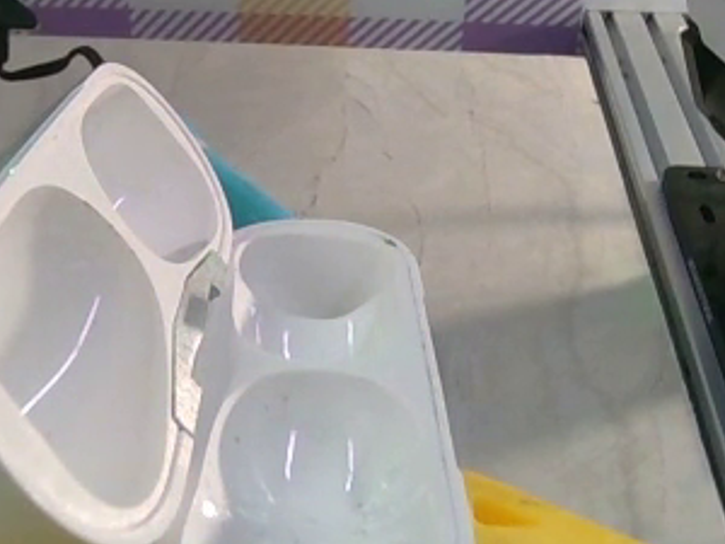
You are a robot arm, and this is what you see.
I'm trying to figure out if the spot at column 201, row 216 or the lid at column 56, row 366 is closer to the camera. Which?
lid at column 56, row 366

Say how far the lid at column 56, row 366 is from the white charging case at column 305, row 523. I need it in cm.
1.9

What's the camera-distance offset of the spot at column 607, row 354 beyond the spot at column 10, row 281, in cm?
37.8

please estimate depth for the white charging case at column 305, row 523
I need it in cm.
6.5

Calculate the distance from the spot at column 424, row 530 to the spot at column 10, row 281. I need it in cm.
3.2

Estimate depth: the spot at column 455, row 504. I need it in cm.
6.6

quick check: the spot at column 424, row 530 or the spot at column 317, row 288 closer to cam?
spot at column 424, row 530

the depth at the spot at column 373, row 310, in cm?
8.8

